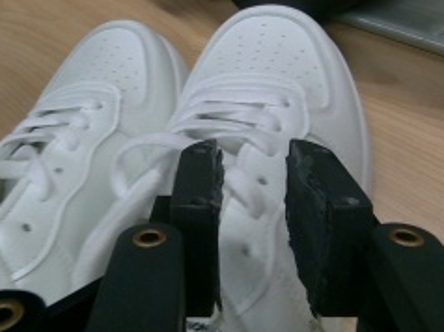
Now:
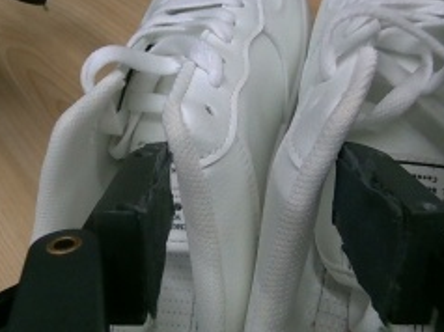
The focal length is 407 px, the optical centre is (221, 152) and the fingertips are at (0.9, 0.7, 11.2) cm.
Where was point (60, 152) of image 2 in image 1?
out of view
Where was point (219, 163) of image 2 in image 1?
[33, 273]
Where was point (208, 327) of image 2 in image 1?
out of view
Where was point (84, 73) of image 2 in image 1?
out of view
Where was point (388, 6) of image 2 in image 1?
[205, 114]
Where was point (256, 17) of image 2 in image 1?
[111, 117]
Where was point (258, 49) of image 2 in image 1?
[108, 149]
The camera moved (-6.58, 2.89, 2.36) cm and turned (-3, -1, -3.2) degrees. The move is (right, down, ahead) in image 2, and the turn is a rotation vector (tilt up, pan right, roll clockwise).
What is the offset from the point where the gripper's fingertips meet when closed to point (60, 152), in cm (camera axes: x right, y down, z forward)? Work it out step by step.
Same point in image 1: out of view, so can't triangulate
Estimated depth ≈ 13.5 cm
Right of the camera = (x − centre x) × depth ÷ focal length = (60 − 221) × 13.5 ÷ 407 = -5.3 cm
Down from the camera = (y − centre y) × depth ÷ focal length = (152 − 152) × 13.5 ÷ 407 = 0.0 cm
From the fingertips = (right, down, depth) − fingertips = (-5.3, 0.0, 13.5) − (0.9, 0.7, 11.2) = (-6.2, -0.7, 2.3) cm
Would the fingertips close on that exact spot? no
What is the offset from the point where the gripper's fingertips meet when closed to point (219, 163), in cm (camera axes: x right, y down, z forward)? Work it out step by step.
Same point in image 1: (33, 273)
Lens distortion: small
Corrected for the turn = (33, 273) rotated by (3, 1, 3.2) degrees = (38, 239)
Disparity in x = 38 − 219 = -181 px
Pixels from centre = 38 − 221 = -183 px
Depth = (focal length × move right − pixels from centre × move ahead) ÷ disparity = (407 × (-6.58) − (-183) × 2.36) ÷ (-181) = (-2678.06 − (-431.88)) ÷ (-181) = -2246.18 ÷ (-181) = 12.4 cm
Right of the camera = (x − centre x) × depth ÷ focal length = (219 − 221) × 12.4 ÷ 407 = -0.1 cm
Down from the camera = (y − centre y) × depth ÷ focal length = (163 − 152) × 12.4 ÷ 407 = 0.3 cm
From the fingertips = (right, down, depth) − fingertips = (-0.1, 0.3, 12.4) − (0.9, 0.7, 11.2) = (-1.0, -0.4, 1.2) cm
Would the fingertips close on that exact spot? maybe
